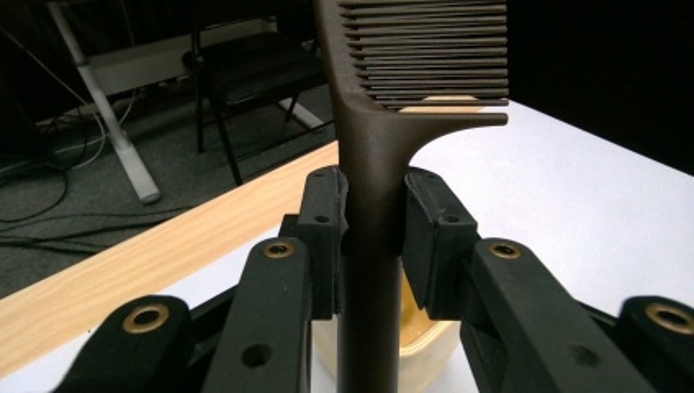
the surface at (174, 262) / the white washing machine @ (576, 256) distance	No white washing machine in view
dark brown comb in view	Yes
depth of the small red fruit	Not in view
